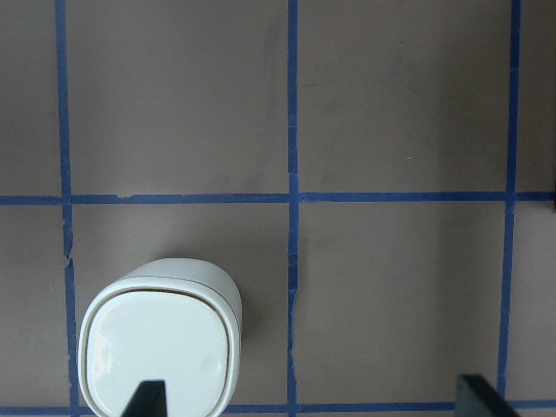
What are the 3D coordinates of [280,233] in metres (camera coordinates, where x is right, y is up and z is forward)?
(0.003, -0.027, 0.511)

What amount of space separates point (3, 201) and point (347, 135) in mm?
372

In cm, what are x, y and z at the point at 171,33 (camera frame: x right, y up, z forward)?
(-10.9, 18.0, 48.8)

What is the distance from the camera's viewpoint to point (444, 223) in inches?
20.20

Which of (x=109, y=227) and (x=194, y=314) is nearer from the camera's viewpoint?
(x=194, y=314)

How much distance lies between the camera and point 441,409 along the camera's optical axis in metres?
0.53

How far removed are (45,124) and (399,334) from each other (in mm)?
442

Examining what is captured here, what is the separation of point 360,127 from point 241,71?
0.451ft

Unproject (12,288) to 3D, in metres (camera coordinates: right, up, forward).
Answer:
(-0.288, -0.087, 0.513)

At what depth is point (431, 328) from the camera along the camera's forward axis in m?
0.52

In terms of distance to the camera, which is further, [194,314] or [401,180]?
[401,180]

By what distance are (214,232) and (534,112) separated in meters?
0.36

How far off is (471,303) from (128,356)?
0.36 m

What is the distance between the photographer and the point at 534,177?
1.673 ft

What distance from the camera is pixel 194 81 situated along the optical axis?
49.4 cm

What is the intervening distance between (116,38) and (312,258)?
0.31m

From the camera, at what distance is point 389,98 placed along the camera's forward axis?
19.65 inches

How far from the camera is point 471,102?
19.73 inches

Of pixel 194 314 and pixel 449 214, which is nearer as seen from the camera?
pixel 194 314

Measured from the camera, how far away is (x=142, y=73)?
49.2 centimetres

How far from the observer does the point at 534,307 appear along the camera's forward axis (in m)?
0.52
